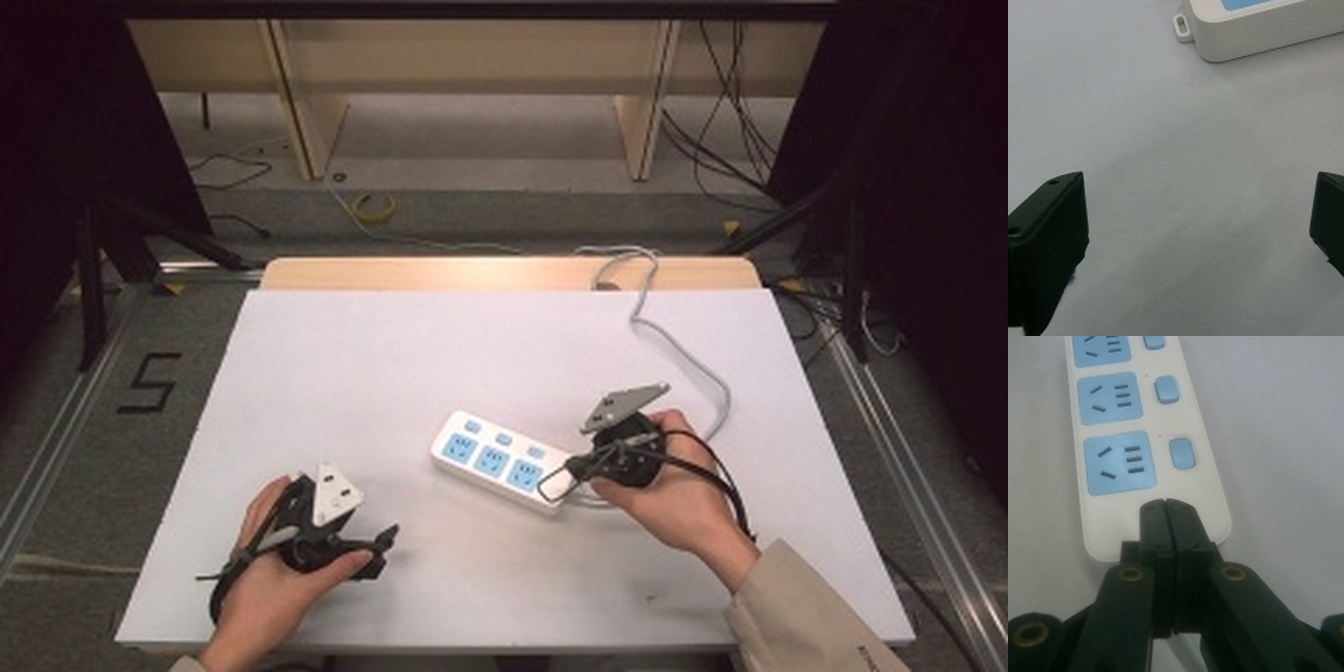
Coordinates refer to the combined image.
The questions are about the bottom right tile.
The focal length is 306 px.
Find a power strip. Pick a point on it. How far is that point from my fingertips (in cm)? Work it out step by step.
Where the fingertips would meet: pixel (1161, 521), depth ≈ 11.2 cm
Power strip: pixel (1122, 441), depth ≈ 16.0 cm
Ahead = object depth - fingertip depth = 16.0 - 11.2 = 4.8 cm
Right of the fingertips ≈ -1.7 cm
Down from the fingertips ≈ -3.9 cm
Distance = sqrt(ahead^2 + right^2 + down^2) = sqrt(4.8^2 + (-1.7)^2 + (-3.9)^2) = 6.4 cm
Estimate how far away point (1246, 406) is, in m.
0.20
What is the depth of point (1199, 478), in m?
0.15
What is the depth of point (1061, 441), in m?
0.20
